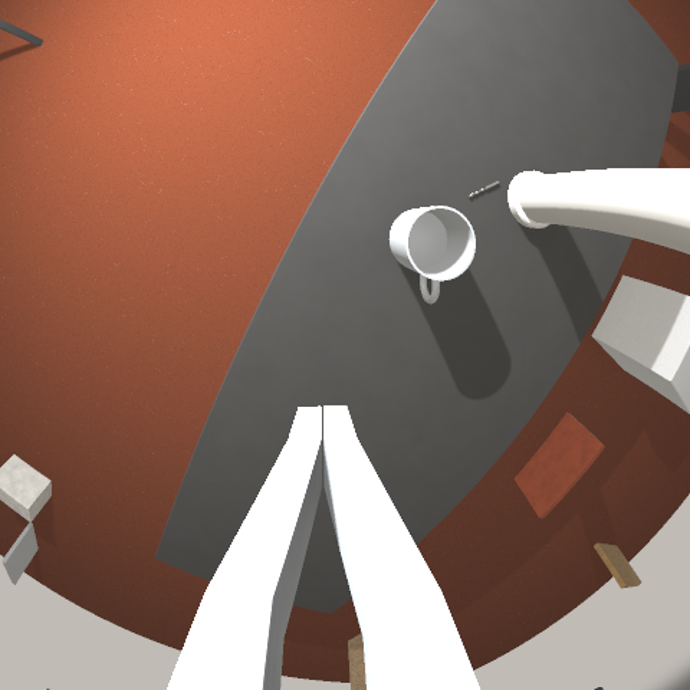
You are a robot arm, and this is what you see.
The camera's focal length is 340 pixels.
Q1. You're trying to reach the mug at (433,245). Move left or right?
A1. Right

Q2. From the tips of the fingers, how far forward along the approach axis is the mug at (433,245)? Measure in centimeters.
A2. 36.8 centimeters

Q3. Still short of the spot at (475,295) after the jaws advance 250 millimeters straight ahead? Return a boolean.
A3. True

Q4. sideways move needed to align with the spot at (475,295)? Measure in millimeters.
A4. Right 233 millimeters

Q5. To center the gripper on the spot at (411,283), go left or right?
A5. Right

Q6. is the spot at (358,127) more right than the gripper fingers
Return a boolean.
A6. True

